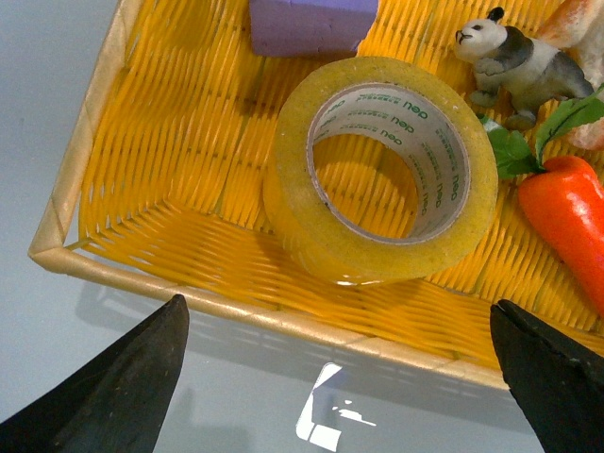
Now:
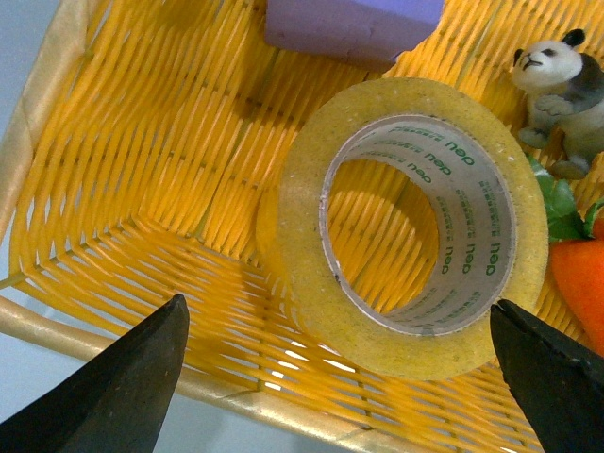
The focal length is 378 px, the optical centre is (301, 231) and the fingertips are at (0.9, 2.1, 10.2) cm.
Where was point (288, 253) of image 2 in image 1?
[286, 189]
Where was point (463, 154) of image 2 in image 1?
[418, 110]
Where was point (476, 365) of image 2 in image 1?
[448, 265]
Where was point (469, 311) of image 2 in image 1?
[438, 226]
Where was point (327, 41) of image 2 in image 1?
[301, 43]
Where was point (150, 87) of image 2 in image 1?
[169, 94]
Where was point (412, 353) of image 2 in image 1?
[394, 257]
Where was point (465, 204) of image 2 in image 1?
[430, 153]
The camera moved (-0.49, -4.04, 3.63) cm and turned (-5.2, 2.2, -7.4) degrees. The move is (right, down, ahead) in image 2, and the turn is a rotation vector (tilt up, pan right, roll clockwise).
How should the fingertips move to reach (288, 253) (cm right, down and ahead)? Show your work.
Same point in image 1: (286, 189)
Lens distortion: small
Corrected for the turn = (286, 189) rotated by (5.2, -2.2, 7.4) degrees = (279, 151)
Disparity in y = 151 - 253 = -102 px
Pixels from centre = 151 - 231 = -80 px
Depth = (focal length × move down - pixels from centre × move ahead) / disparity = (378 × (-4.04) - (-80) × 3.63) / (-102) = (-1527.12 - (-290.4)) / (-102) = -1236.72 / (-102) = 12.1 cm
Right of the camera = (x - centre x) × depth / focal length = (288 - 301) × 12.1 / 378 = -0.4 cm
Down from the camera = (y - centre y) × depth / focal length = (253 - 231) × 12.1 / 378 = 0.7 cm
Offset = (right, down, depth) - fingertips = (-0.4, 0.7, 12.1) - (0.9, 2.1, 10.2) = (-1.3, -1.4, 1.9) cm
Between the fingers? no
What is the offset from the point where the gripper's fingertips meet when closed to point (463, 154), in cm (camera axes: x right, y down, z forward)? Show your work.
Same point in image 1: (418, 110)
Lens distortion: small
Corrected for the turn = (418, 110) rotated by (5.2, -2.2, 7.4) degrees = (423, 88)
Disparity in y = 88 - 154 = -66 px
Pixels from centre = 88 - 231 = -143 px
Depth = (focal length × move down - pixels from centre × move ahead) / disparity = (378 × (-4.04) - (-143) × 3.63) / (-66) = (-1527.12 - (-519.09)) / (-66) = -1008.03 / (-66) = 15.3 cm
Right of the camera = (x - centre x) × depth / focal length = (463 - 301) × 15.3 / 378 = 6.6 cm
Down from the camera = (y - centre y) × depth / focal length = (154 - 231) × 15.3 / 378 = -3.1 cm
Offset = (right, down, depth) - fingertips = (6.6, -3.1, 15.3) - (0.9, 2.1, 10.2) = (5.7, -5.2, 5.1) cm
Between the fingers? no
